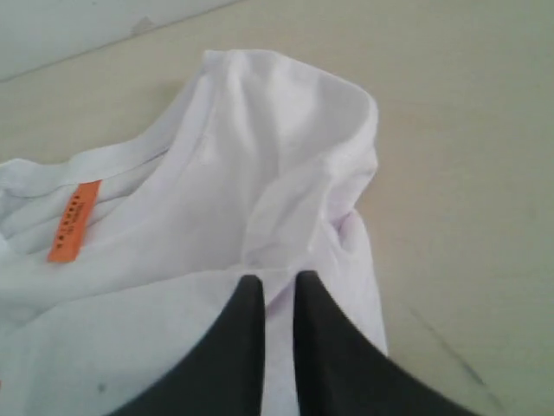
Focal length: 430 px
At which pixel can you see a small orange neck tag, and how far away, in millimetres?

(74, 221), 222 mm

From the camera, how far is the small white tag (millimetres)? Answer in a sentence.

The camera can't see the small white tag from here.

